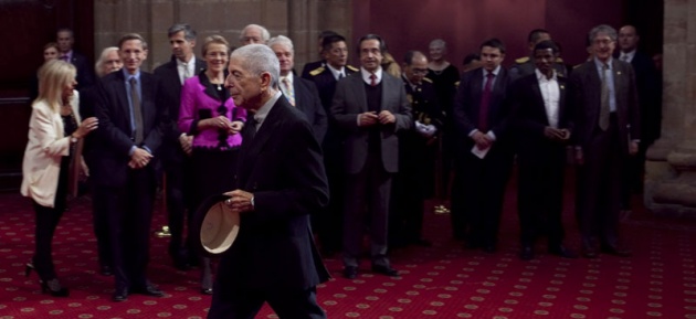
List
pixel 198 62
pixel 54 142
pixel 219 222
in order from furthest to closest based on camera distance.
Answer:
pixel 198 62 > pixel 54 142 > pixel 219 222

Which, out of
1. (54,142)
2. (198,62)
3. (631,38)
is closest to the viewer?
(54,142)

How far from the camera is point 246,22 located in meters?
10.6

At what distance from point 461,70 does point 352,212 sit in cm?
786

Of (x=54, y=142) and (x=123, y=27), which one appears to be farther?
(x=123, y=27)

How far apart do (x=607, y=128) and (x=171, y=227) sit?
9.90 feet

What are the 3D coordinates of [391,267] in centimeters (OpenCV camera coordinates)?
(28, 70, 727)

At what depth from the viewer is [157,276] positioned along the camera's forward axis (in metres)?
6.99

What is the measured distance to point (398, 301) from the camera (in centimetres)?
631

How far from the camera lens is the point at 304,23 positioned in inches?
415

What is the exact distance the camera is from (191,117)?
6.45 meters

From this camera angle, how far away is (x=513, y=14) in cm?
1438

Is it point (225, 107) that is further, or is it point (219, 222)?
point (225, 107)

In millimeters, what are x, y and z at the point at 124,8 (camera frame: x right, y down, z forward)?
(-2154, -1458, 10797)

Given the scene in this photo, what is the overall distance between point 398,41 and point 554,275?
7.51 meters

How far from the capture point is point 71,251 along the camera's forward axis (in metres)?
7.77

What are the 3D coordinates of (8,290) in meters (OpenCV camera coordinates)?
(-1.98, 0.77, 6.53)

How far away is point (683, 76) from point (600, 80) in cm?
202

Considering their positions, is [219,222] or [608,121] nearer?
[219,222]

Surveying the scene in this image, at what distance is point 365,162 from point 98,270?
6.02 feet

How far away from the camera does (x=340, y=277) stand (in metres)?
6.97

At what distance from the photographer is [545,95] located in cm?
759

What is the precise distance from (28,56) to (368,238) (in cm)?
433
